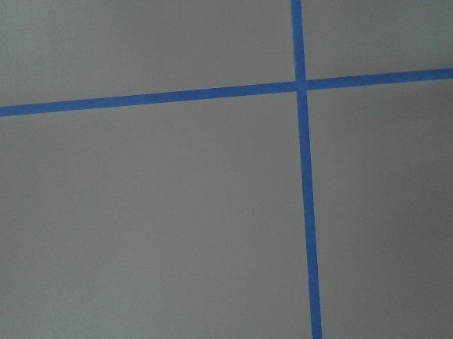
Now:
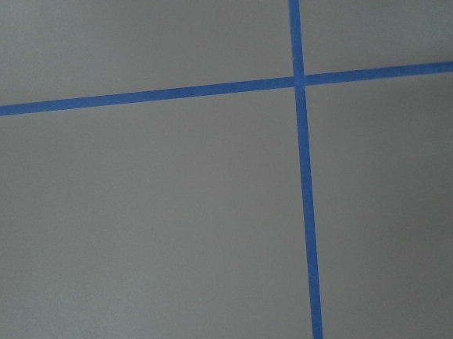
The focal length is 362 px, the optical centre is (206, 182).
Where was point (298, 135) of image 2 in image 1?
[300, 138]
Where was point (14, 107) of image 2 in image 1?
[21, 107]
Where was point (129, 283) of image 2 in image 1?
[131, 282]
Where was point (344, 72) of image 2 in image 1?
[345, 77]
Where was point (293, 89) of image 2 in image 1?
[295, 93]
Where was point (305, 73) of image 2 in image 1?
[307, 78]
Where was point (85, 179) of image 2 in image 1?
[90, 179]
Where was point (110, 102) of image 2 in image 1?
[115, 104]
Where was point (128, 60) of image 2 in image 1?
[134, 63]
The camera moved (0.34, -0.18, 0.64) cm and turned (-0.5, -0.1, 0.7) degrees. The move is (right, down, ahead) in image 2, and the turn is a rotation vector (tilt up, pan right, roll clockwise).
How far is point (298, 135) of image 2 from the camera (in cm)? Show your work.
Match in image 1: (300, 138)
Lens distortion: small
With the camera's turn undone = (300, 138) rotated by (0.5, 0.1, -0.7) degrees = (300, 134)
Parallax in x = 300 − 298 = 2 px, too small to triangulate
Depth by eye ≈ 34.8 cm
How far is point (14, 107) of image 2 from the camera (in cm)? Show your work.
Match in image 1: (21, 107)
Lens distortion: small
With the camera's turn undone = (21, 107) rotated by (0.5, 0.1, -0.7) degrees = (21, 106)
Parallax in x = 21 − 14 = 7 px, too small to triangulate
Depth by eye ≈ 36.5 cm
